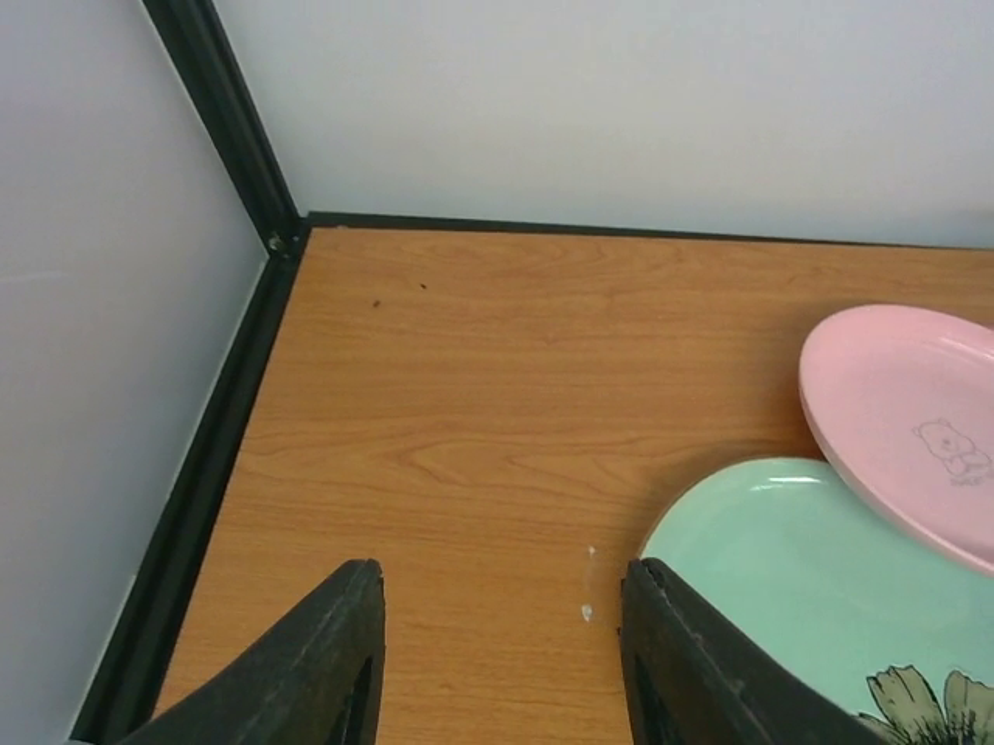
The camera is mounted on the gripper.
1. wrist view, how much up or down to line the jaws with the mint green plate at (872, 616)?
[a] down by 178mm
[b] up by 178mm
a
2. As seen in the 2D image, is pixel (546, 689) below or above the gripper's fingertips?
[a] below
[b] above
a
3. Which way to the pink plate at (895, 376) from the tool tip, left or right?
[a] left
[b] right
b
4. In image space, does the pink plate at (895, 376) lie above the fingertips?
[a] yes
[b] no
a
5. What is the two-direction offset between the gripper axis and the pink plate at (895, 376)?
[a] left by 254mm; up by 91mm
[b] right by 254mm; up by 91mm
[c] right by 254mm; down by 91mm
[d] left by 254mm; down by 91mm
c
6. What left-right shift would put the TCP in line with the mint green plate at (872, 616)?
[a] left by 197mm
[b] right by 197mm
b
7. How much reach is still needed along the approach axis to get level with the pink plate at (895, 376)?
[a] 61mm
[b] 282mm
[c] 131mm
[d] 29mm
b
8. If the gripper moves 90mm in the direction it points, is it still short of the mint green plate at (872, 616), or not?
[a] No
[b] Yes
b
